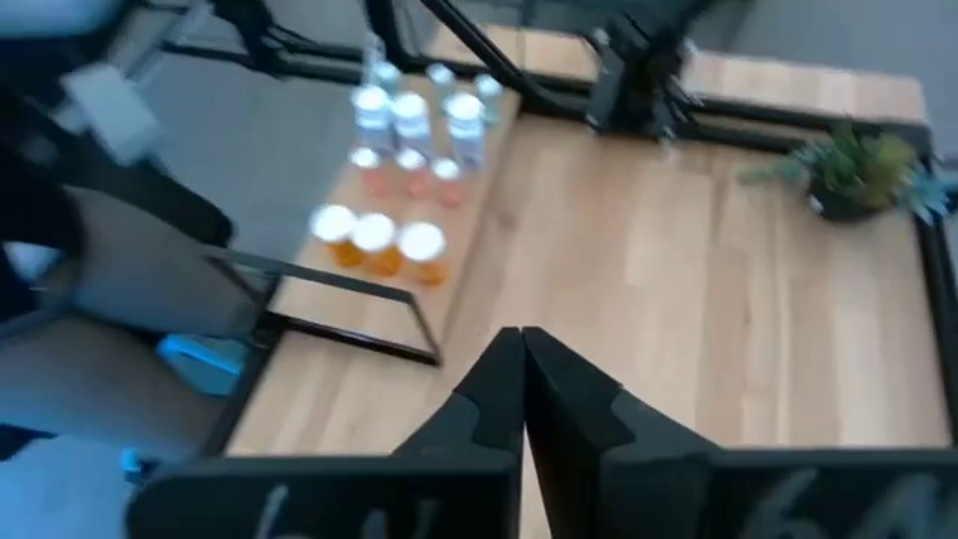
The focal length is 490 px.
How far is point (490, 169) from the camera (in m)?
0.63
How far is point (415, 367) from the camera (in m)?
0.56
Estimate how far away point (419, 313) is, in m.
0.43
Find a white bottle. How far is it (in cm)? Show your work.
Position in the image: (467, 129)
Edges: (463, 93), (469, 170)
Apparent size = sqrt((469 - 463)^2 + (170 - 93)^2) = 77 px
Physical size: about 9.6 cm
Distance = focal length * physical size / apparent size = 490 * 9.6 / 77 = 61.1 cm
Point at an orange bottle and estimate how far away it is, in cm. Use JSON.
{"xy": [374, 232], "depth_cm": 51.3}
